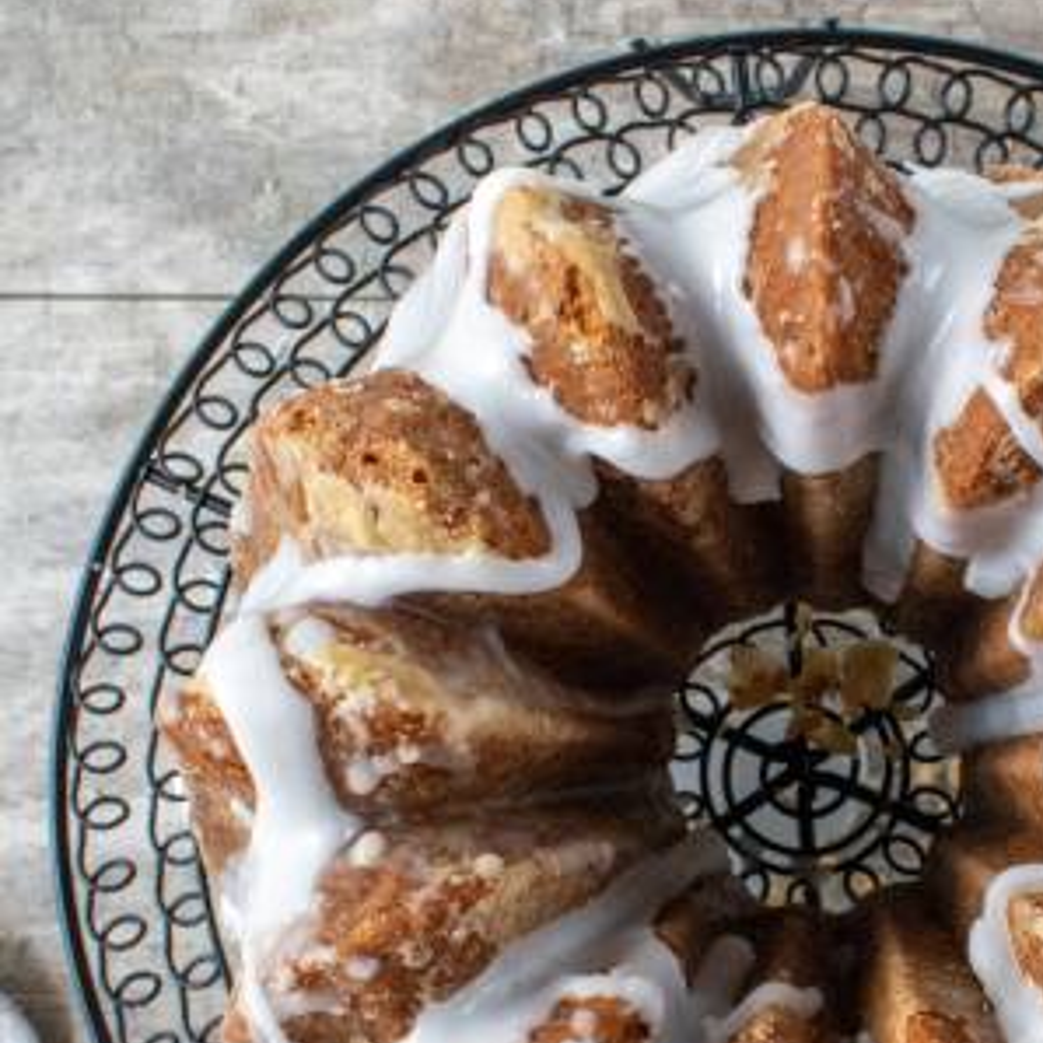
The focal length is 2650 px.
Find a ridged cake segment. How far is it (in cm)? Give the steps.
Pixel: (414, 722)
Edges: (166, 722), (670, 722)
Size in the image = 670 − 166 = 504 px
Physical size ≈ 9.1 cm
Depth = focal length × physical size / size in the image = 2650 × 9.1 / 504 = 47.8 cm
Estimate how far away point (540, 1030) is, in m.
0.484
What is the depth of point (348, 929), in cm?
47.0
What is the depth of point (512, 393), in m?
0.484
